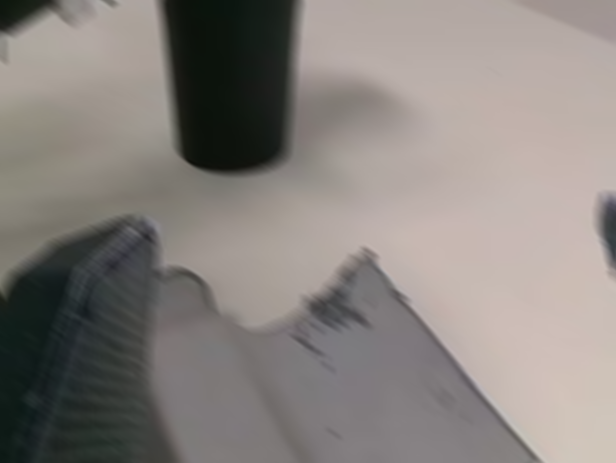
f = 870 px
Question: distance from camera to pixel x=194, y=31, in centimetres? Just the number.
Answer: 39.6

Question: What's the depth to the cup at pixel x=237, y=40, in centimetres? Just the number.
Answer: 40.0

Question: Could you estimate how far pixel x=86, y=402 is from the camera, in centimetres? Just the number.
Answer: 7.4

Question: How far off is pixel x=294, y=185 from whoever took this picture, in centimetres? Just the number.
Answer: 43.4

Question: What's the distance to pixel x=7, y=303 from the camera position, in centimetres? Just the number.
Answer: 7.6

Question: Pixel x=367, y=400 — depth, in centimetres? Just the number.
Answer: 28.2

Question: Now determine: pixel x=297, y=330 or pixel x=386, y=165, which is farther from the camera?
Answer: pixel x=386, y=165

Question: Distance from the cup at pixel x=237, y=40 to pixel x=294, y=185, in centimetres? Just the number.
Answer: 7.8

